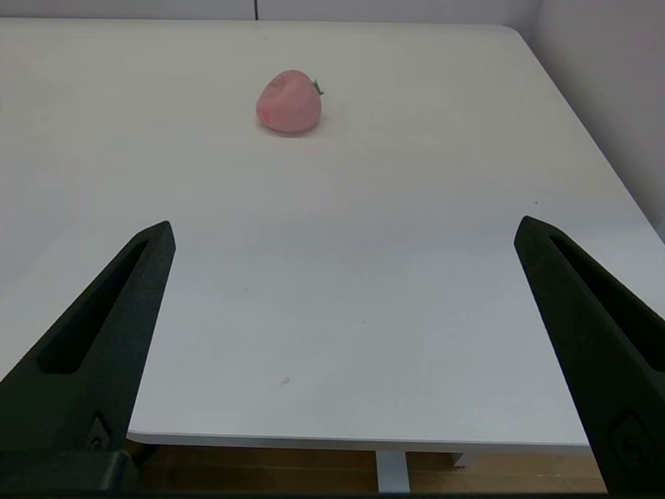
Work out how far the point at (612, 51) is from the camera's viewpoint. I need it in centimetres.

48.9

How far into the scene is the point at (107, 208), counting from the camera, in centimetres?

31.9

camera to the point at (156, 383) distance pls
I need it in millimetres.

234

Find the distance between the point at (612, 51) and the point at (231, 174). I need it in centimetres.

41.3

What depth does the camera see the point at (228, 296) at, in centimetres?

28.3

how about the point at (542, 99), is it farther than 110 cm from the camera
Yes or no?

no

